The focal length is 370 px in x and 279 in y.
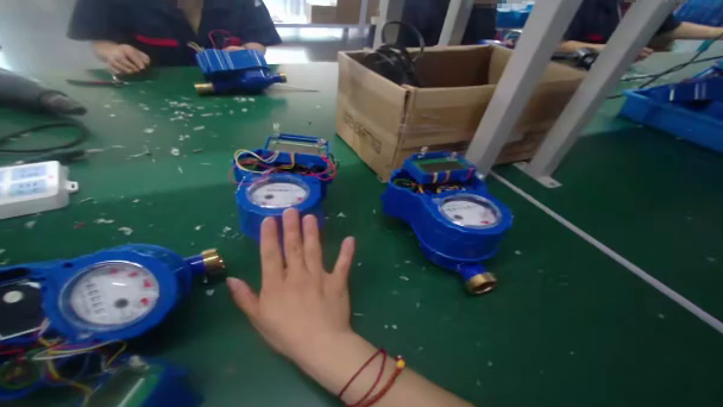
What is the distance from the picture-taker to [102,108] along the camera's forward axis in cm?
68.5

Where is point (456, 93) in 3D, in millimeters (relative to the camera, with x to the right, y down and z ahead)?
(114, -177, 432)

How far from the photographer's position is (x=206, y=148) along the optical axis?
0.596 meters

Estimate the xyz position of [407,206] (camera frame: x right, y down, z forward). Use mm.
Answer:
(50, 3, 403)

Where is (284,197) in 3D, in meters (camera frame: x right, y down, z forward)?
(-0.080, -0.009, 0.383)

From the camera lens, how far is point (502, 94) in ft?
1.402

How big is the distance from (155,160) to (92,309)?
1.180 ft

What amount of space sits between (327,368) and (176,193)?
357 millimetres

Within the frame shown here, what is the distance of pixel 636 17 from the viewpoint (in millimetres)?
396

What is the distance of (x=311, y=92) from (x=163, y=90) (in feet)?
1.079

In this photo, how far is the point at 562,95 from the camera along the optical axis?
0.551 metres

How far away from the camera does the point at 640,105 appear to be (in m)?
0.835

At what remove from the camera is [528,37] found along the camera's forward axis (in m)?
0.370

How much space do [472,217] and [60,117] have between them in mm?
699

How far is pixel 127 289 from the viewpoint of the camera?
0.931 feet

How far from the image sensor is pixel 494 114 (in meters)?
0.448
